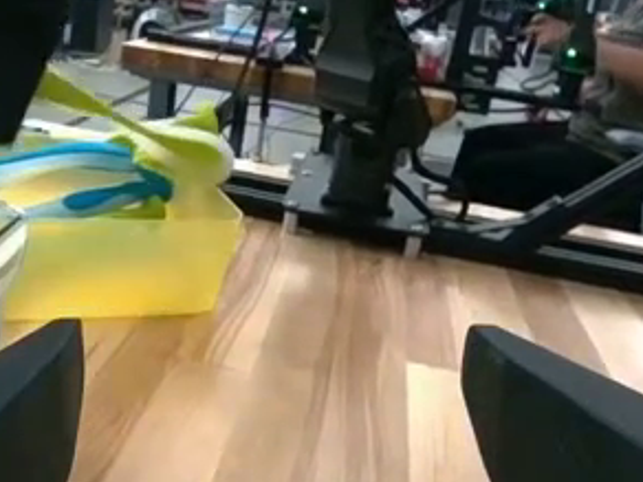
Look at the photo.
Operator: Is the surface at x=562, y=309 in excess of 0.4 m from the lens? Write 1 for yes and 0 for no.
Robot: 1
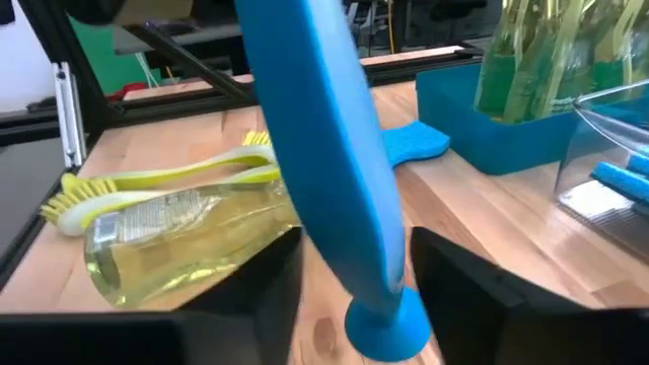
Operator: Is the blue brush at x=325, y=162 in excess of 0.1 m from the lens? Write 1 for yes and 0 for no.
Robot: 0
